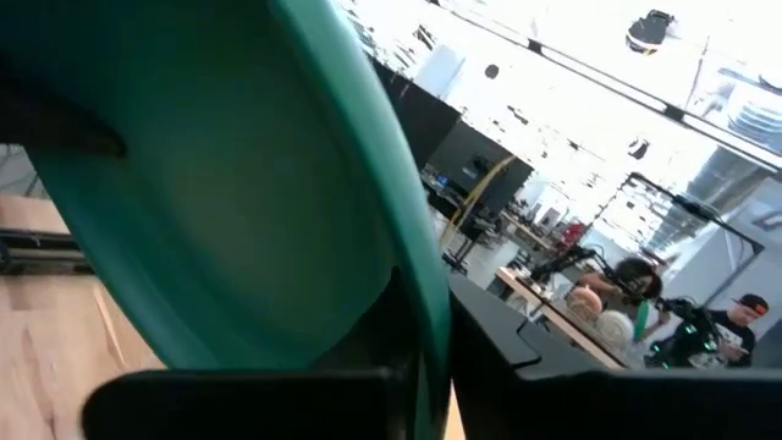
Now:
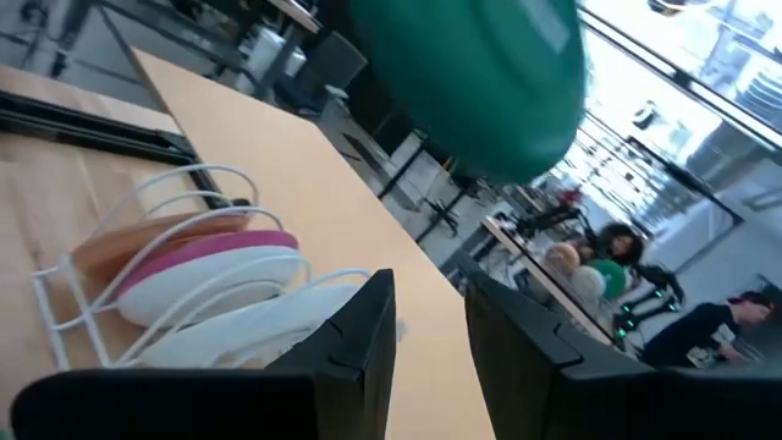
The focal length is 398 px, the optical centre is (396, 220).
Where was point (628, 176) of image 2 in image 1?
[629, 204]
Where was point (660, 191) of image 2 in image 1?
[664, 217]
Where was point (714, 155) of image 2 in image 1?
[715, 179]
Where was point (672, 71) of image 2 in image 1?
[663, 106]
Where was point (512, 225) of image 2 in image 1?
[526, 272]
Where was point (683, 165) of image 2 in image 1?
[685, 191]
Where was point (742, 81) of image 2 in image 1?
[731, 108]
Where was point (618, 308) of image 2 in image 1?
[648, 349]
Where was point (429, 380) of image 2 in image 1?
out of view
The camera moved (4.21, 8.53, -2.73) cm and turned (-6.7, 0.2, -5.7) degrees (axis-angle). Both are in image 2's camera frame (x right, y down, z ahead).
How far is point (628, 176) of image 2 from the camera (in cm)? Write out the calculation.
Match in image 1: (629, 204)
Lens distortion: small
Corrected for the turn = (629, 204) rotated by (6.7, -0.2, 5.7) degrees = (632, 181)
Parallax in y = 181 - 176 = 5 px, too small to triangulate
Depth ≈ 332.6 cm
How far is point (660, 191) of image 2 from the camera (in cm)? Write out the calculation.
Match in image 1: (664, 217)
Lens distortion: small
Corrected for the turn = (664, 217) rotated by (6.7, -0.2, 5.7) degrees = (664, 197)
Parallax in y = 197 - 191 = 6 px, too small to triangulate
Depth ≈ 319.8 cm
